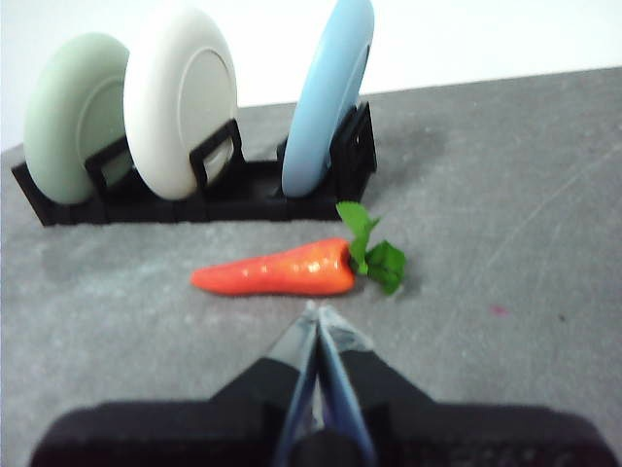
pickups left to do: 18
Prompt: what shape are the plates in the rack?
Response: they're round and fairly flat.

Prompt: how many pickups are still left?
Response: 18 pickups

Prompt: Tell me how far into the scene the spot at (430, 291) sits, measured from the camera. Use millimeters.
Response: Around 319 mm.

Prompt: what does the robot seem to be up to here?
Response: probably reaching for the carrot

Prompt: Where along the depth axis is the spot at (563, 314), counting from the camera? Use millimeters.
Response: About 278 mm from the camera.

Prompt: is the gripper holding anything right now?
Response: no, it doesn't look like it's holding anything.

